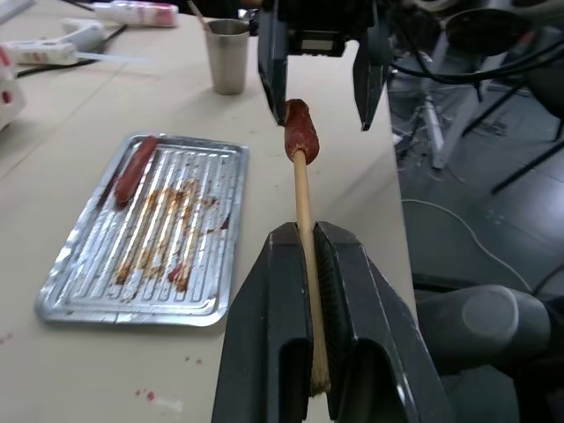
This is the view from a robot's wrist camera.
What's the minimum gripper opening that fits around the cup?
A) 10 cm
B) 5 cm
=> B
Longest side of the cup — how long?
A) 6 cm
B) 3 cm
C) 11 cm
D) 2 cm
=> C
